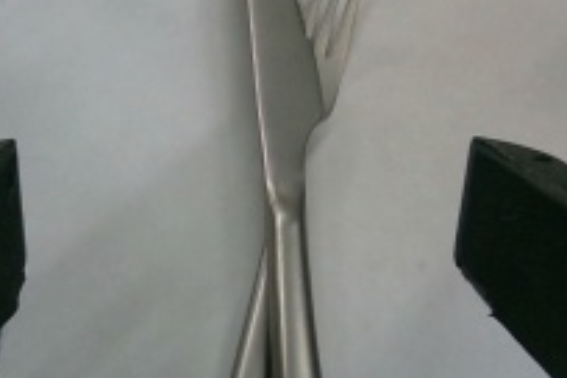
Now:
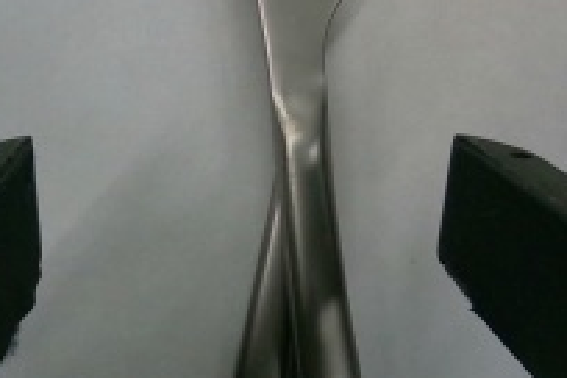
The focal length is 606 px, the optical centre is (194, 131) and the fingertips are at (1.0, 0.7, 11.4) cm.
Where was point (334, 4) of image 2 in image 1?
[310, 126]
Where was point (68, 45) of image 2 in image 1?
[107, 136]
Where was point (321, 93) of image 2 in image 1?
[300, 186]
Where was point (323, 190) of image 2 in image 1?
[301, 256]
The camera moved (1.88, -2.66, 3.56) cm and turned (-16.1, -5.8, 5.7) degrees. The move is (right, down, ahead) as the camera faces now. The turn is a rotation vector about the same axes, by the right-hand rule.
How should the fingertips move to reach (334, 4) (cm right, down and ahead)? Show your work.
Same point in image 1: (310, 126)
Lens distortion: small
Without the rotation = (310, 126) rotated by (16.1, 5.8, -5.7) degrees = (372, -68)
Parallax in y = -68 - 4 = -72 px
Pixels from centre = -68 - 131 = -199 px
Depth = (focal length × move down - pixels from centre × move ahead) / parallax = (606 × (-2.66) - (-199) × 3.56) / (-72) = (-1611.96 - (-708.44)) / (-72) = -903.52 / (-72) = 12.5 cm
Right of the camera = (x - centre x) × depth / focal length = (334 - 194) × 12.5 / 606 = 2.9 cm
Down from the camera = (y - centre y) × depth / focal length = (4 - 131) × 12.5 / 606 = -2.6 cm
Offset = (right, down, depth) - fingertips = (2.9, -2.6, 12.5) - (1.0, 0.7, 11.4) = (1.9, -3.3, 1.1) cm
Is that point where the fingertips would close? no
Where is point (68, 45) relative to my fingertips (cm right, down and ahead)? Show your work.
Same point in image 1: (107, 136)
Lens distortion: small
Without the rotation = (107, 136) rotated by (16.1, 5.8, -5.7) degrees = (159, -32)
Parallax in x = 159 - 68 = 91 px
Pixels from centre = 159 - 194 = -35 px
Depth = (focal length × move right - pixels from centre × move ahead) / parallax = (606 × 1.88 - (-35) × 3.56) / 91 = (1139.28 - (-124.6)) / 91 = 1263.88 / 91 = 13.9 cm
Right of the camera = (x - centre x) × depth / focal length = (68 - 194) × 13.9 / 606 = -2.9 cm
Down from the camera = (y - centre y) × depth / focal length = (45 - 131) × 13.9 / 606 = -2.0 cm
Offset = (right, down, depth) - fingertips = (-2.9, -2.0, 13.9) - (1.0, 0.7, 11.4) = (-3.9, -2.7, 2.5) cm
Is that point where the fingertips would close? no
